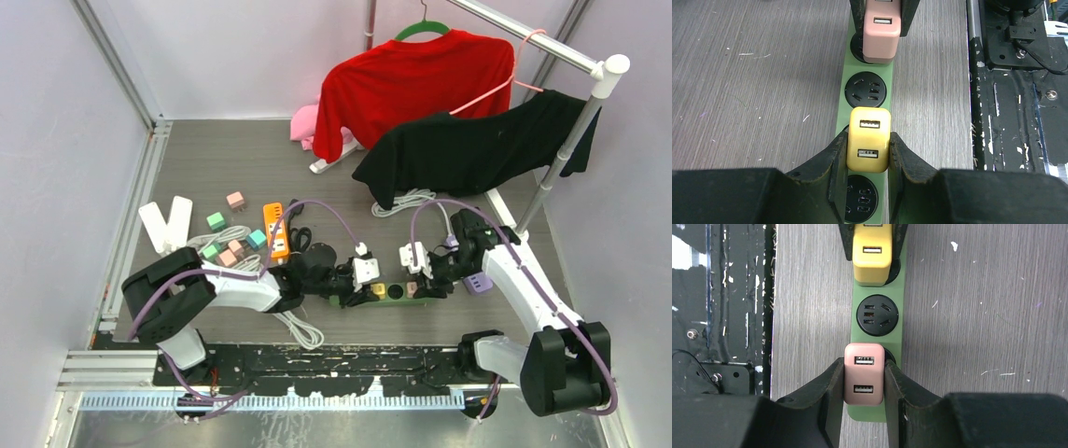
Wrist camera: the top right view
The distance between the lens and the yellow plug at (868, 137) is 123 mm.
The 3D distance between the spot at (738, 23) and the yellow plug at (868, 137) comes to 249 mm.
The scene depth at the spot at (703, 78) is 231 mm.
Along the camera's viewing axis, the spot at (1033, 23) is 240 mm out.
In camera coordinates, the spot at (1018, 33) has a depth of 229 mm.
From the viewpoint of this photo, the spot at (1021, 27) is 231 mm away.
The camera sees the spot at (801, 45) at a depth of 244 mm.
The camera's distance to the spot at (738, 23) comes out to 255 mm.
